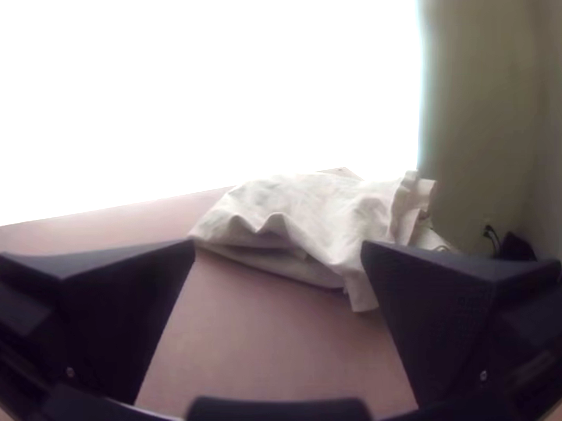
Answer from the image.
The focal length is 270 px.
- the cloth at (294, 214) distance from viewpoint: 32.0 cm
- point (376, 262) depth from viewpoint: 9.5 cm
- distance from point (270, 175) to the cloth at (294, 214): 12.5 cm
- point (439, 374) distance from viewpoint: 5.6 cm
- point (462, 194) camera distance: 87.6 cm
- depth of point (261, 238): 31.1 cm
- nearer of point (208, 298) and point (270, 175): point (208, 298)
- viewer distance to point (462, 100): 69.6 cm
